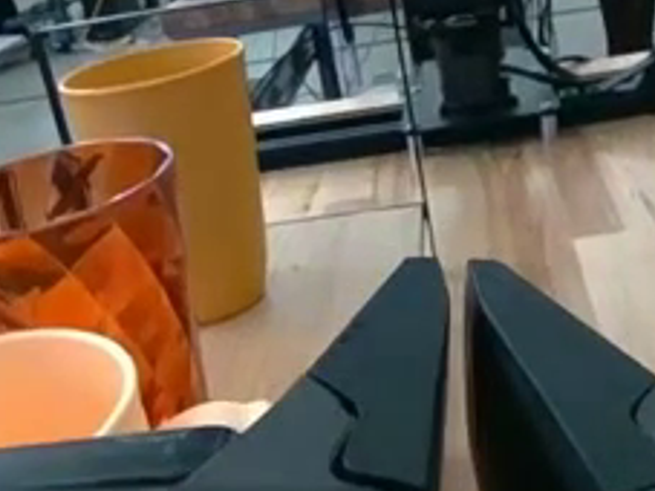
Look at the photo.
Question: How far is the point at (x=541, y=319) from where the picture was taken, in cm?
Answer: 8.8

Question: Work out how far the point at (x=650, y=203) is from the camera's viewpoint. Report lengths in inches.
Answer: 23.2

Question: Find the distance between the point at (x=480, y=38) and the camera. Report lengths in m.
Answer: 0.730

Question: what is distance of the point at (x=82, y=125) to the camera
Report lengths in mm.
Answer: 415

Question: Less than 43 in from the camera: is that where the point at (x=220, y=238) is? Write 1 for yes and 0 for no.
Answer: 1

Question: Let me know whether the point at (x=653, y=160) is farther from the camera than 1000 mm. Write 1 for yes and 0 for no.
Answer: 0

